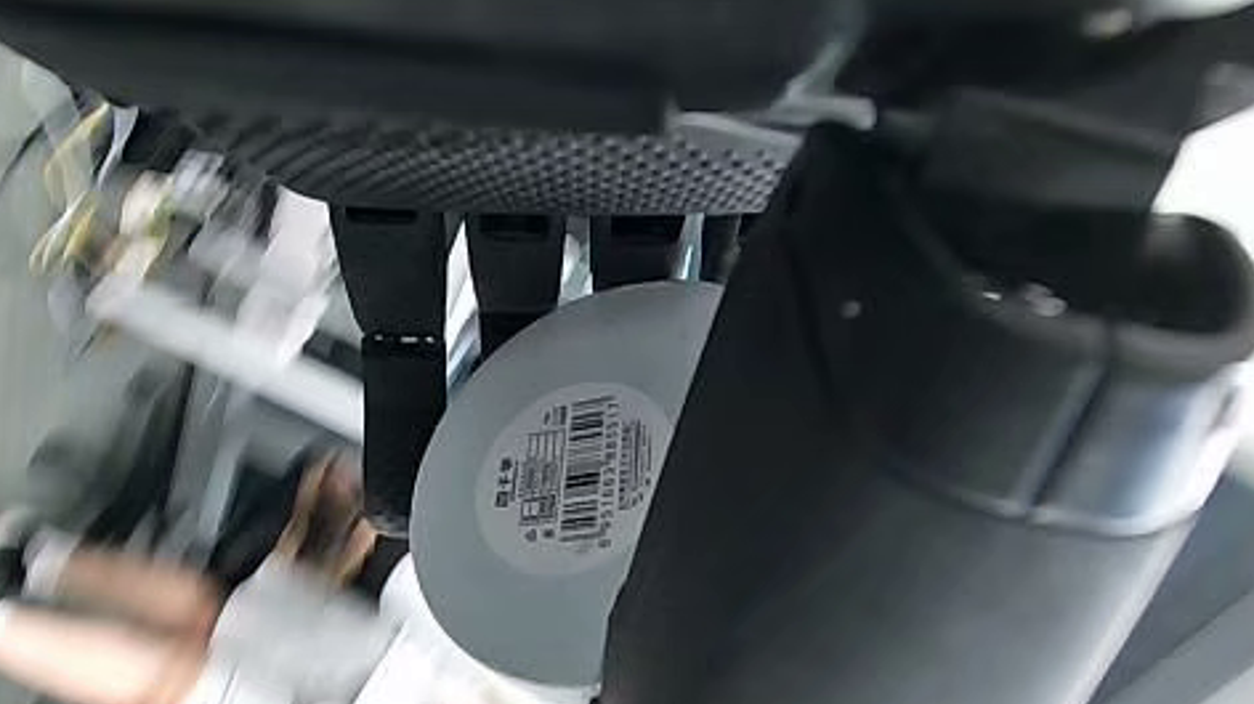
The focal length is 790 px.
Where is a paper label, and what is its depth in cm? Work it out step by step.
Pixel: (564, 474)
Endpoints: (529, 573), (610, 382)
Size in pixels = √((610 − 529)² + (573 − 382)²) = 207 px
Physical size ≈ 3.0 cm
Depth = focal length × physical size ÷ size in pixels = 790 × 3.0 ÷ 207 = 11.4 cm
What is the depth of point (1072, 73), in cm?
4.2
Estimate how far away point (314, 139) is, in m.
0.076
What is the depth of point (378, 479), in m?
0.138
